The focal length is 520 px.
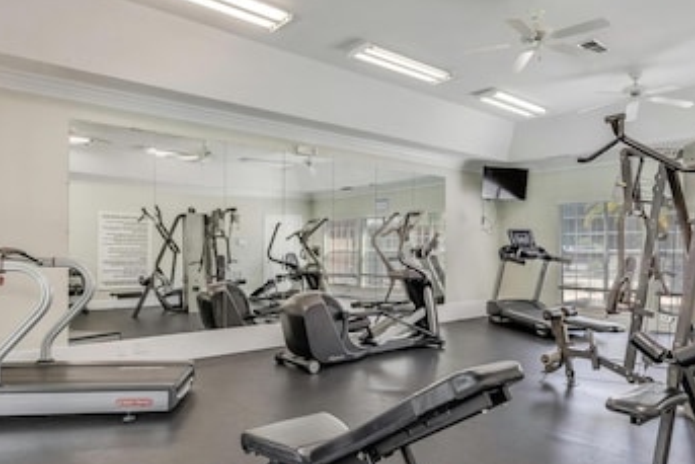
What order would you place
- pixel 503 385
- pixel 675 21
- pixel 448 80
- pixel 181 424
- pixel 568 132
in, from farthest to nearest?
pixel 568 132
pixel 448 80
pixel 675 21
pixel 181 424
pixel 503 385

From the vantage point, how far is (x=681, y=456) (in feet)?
9.46

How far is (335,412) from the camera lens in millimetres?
4049

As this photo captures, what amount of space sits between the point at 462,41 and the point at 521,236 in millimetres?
4016

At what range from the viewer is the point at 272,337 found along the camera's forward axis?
22.1 ft

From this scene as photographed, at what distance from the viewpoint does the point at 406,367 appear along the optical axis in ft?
17.9

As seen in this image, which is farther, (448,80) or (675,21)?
(448,80)

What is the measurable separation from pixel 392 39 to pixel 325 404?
3.53 metres

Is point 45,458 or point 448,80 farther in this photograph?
point 448,80

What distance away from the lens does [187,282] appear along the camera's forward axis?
656 centimetres

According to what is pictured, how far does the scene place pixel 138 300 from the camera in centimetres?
628

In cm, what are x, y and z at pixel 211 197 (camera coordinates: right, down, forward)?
(-161, -41, 659)

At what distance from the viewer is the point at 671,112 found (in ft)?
21.8

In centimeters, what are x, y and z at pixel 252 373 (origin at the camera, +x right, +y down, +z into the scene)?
(-92, 143, 531)

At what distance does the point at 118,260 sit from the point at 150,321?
788 millimetres

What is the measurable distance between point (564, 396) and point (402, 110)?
4.31 m

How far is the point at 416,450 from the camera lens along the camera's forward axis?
3183 millimetres

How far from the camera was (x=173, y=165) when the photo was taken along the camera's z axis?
6280mm

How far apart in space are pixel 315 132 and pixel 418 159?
2147 mm

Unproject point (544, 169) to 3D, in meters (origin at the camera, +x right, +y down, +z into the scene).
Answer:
(3.64, -1.14, 9.25)

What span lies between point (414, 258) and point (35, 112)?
4345 millimetres

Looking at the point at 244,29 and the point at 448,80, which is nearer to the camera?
the point at 244,29

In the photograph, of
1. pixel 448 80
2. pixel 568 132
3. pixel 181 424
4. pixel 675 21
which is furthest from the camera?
pixel 568 132
